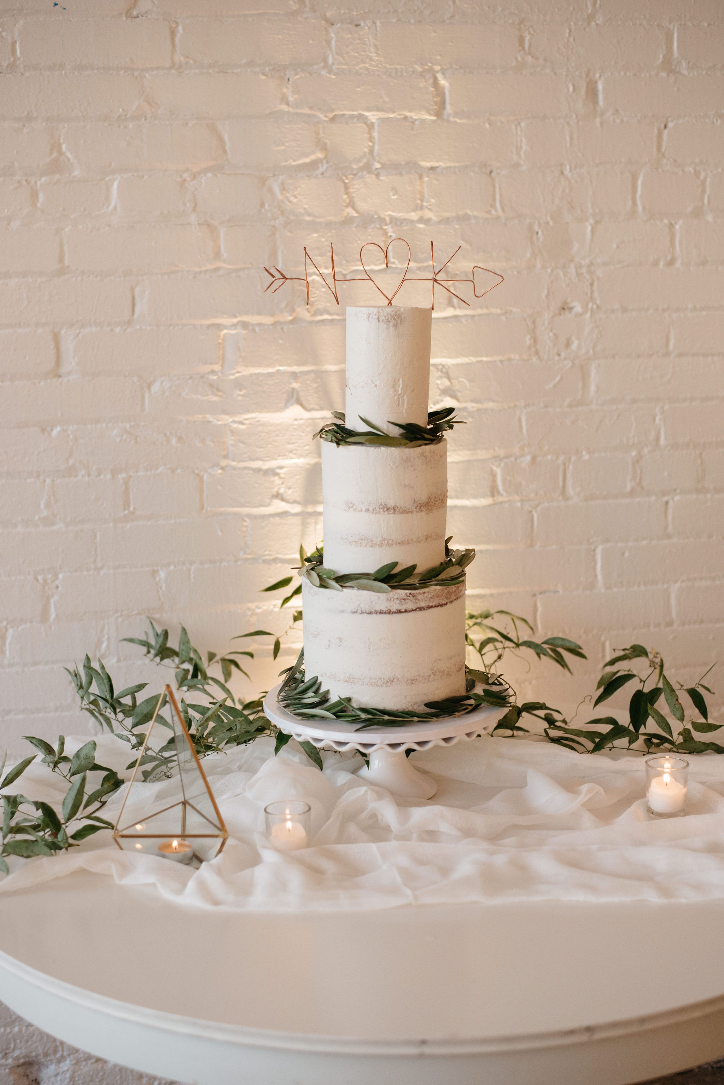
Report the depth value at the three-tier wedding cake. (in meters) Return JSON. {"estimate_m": 1.51}
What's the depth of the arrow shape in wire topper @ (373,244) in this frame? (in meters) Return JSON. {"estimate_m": 1.81}
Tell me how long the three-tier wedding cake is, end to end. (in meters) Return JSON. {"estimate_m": 0.44}
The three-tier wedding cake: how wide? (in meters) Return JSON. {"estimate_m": 0.16}
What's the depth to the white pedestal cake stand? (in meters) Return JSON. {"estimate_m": 1.46}
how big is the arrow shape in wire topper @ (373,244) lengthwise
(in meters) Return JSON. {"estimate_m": 0.31}
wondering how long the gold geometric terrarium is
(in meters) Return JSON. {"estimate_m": 0.18}
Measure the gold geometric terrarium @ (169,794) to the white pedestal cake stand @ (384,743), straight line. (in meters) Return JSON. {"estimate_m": 0.24}
